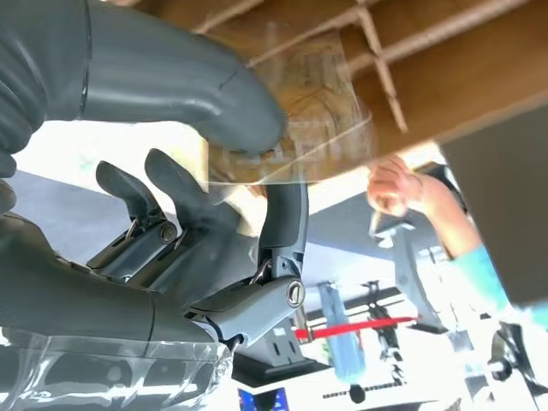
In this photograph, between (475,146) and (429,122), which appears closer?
(429,122)

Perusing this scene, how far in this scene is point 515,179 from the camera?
0.845ft

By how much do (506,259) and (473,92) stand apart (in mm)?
110

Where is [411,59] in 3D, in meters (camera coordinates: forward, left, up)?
(0.234, -0.087, 0.092)

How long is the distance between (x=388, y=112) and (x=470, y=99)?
4.6 cm

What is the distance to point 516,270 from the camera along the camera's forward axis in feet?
0.761

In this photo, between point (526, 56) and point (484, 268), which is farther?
point (484, 268)

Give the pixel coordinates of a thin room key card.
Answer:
[293,116]

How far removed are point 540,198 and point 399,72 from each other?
0.125 m

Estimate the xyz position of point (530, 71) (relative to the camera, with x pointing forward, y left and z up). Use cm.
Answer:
(20.1, -13.9, 7.3)

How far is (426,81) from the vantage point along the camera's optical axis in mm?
226

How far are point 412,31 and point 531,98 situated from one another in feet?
0.246

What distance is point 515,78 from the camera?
203 millimetres

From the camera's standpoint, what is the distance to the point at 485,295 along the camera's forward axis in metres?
0.785

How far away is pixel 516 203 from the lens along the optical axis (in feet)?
0.822

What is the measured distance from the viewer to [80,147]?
12.38 inches

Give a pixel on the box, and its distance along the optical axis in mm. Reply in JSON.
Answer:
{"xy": [456, 78], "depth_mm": 219}

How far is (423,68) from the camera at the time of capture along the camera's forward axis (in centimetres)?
23.0

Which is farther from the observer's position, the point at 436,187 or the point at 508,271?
the point at 436,187
